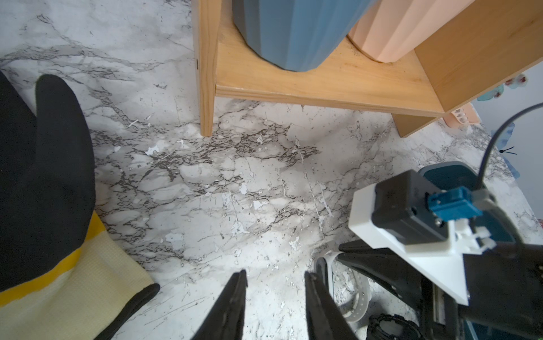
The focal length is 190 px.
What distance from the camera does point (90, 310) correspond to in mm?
133

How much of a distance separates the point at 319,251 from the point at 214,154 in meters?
0.162

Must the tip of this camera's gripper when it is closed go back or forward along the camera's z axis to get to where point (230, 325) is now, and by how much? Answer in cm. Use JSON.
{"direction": "back", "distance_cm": 2.5}

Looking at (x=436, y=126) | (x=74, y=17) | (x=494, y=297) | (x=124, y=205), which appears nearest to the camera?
(x=494, y=297)

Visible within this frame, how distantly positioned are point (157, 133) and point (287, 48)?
154mm

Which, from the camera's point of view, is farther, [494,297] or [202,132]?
[202,132]

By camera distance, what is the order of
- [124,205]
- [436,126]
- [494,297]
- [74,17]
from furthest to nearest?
[436,126] > [74,17] > [124,205] > [494,297]

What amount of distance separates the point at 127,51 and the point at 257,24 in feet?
0.564

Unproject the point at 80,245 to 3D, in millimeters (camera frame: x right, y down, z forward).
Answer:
(-140, 49, 137)

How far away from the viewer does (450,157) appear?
15.54 inches

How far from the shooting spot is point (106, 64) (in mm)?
207

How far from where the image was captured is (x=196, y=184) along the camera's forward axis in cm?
20.2

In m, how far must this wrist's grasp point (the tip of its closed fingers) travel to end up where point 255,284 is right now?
0.112

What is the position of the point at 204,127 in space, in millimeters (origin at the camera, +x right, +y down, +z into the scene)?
(-75, -46, 207)

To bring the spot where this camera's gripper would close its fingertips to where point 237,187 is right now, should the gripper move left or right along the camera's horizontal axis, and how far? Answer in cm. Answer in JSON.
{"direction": "left", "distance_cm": 4.1}

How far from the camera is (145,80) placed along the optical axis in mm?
218

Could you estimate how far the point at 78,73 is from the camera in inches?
7.67

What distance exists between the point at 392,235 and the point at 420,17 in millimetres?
222

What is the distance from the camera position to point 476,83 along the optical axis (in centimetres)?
25.7

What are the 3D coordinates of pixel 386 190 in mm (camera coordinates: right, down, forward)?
(66, 10, 112)

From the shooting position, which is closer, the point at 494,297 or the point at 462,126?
the point at 494,297

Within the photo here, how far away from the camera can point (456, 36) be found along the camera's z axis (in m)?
0.271

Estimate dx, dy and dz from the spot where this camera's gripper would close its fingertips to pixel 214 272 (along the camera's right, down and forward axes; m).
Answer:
(-0.057, 0.038, 0.087)

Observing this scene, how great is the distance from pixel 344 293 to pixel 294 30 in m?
0.253

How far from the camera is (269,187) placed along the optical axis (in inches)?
9.05

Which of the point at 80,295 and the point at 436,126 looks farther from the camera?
the point at 436,126
